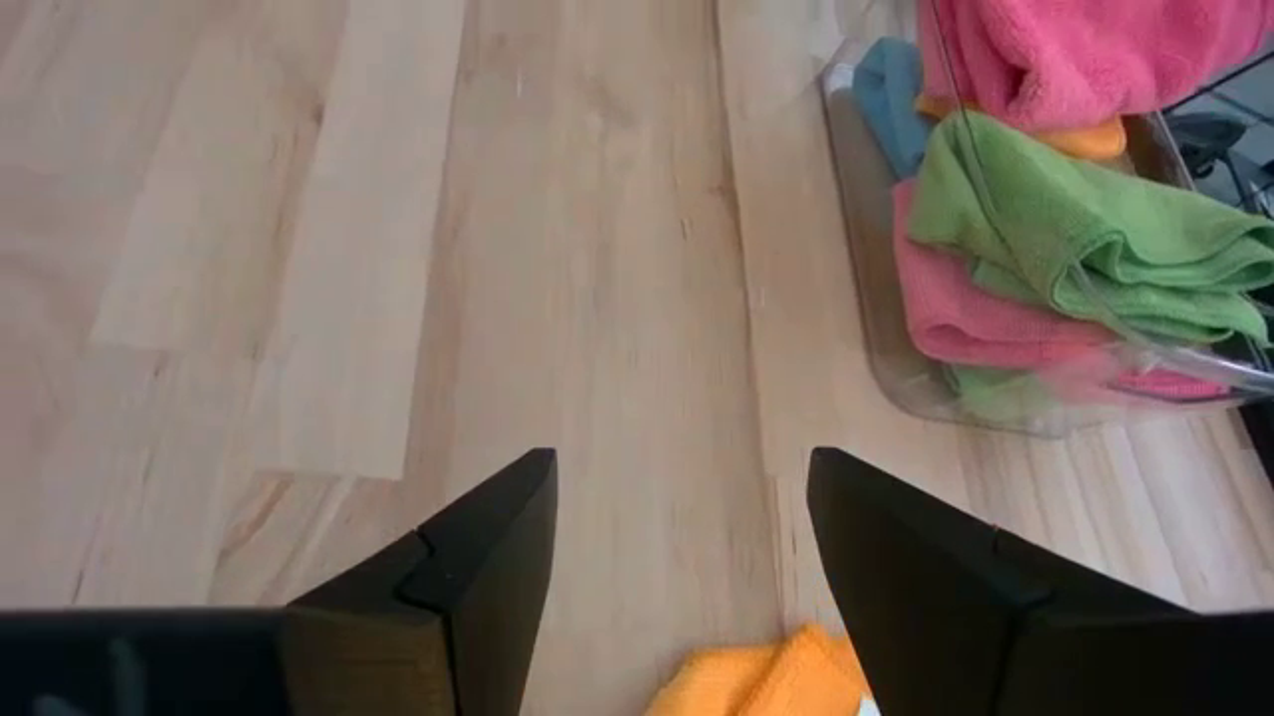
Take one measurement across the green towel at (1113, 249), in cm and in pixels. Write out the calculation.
True span ≈ 15.2 cm
Edges: (918, 178), (1245, 298)
Span in pixels = √((1245 − 918)² + (298 − 178)²) = 348 px
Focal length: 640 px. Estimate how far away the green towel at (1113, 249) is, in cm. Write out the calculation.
Distance = focal length × true span ÷ span in pixels = 640 × 15.2 ÷ 348 = 28.0 cm
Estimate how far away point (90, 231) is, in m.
0.200
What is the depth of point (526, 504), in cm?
8.1
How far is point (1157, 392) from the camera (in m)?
0.273
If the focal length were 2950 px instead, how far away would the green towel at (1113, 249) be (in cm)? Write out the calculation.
Distance = focal length × true span ÷ span in pixels = 2950 × 15.2 ÷ 348 = 128.9 cm
